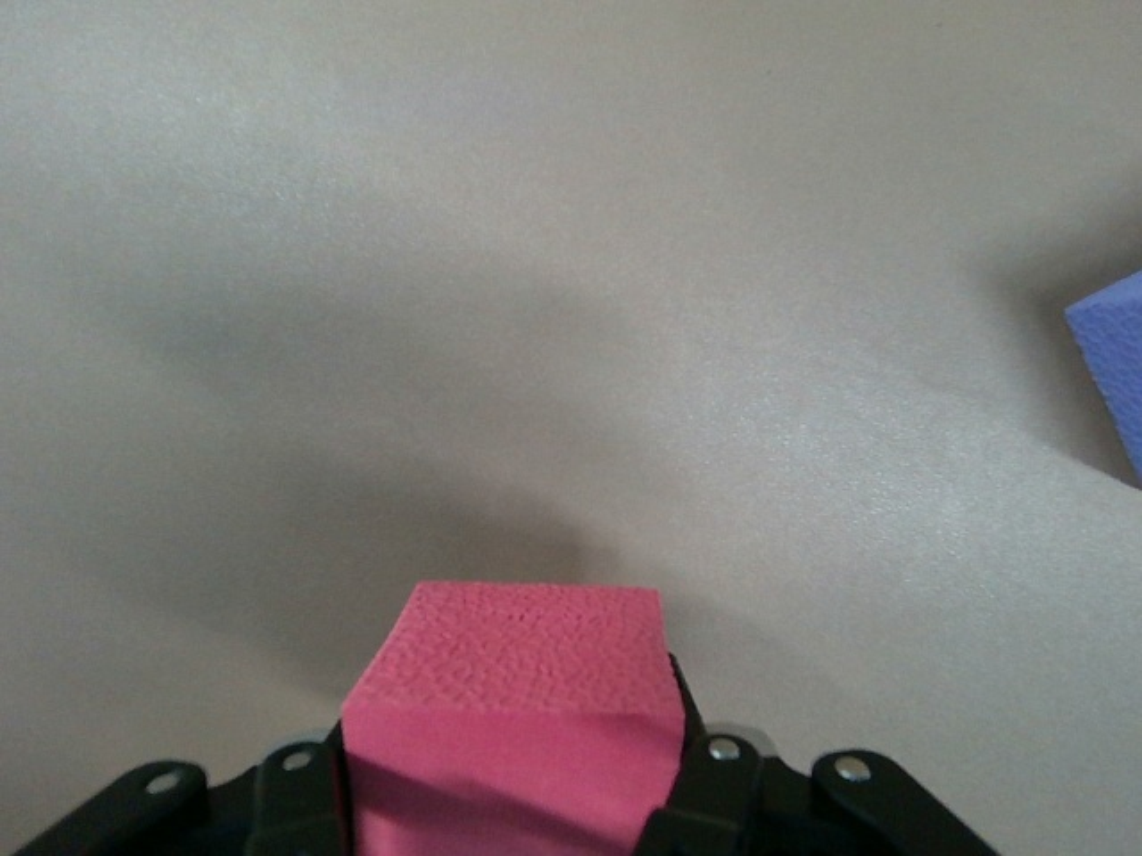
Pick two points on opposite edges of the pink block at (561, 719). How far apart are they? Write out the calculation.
Real size ≈ 5.7 cm
Edge pixels: (343, 719), (682, 719)
Apparent size = 682 - 343 = 339 px
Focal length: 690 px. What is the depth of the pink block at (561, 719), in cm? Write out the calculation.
Depth = focal length * real size / apparent size = 690 * 5.7 / 339 = 11.6 cm
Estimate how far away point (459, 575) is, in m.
0.205
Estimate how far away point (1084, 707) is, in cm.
20.1
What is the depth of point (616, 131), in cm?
19.4
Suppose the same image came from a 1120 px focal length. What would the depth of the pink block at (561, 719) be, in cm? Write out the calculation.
Depth = focal length * real size / apparent size = 1120 * 5.7 / 339 = 18.8 cm
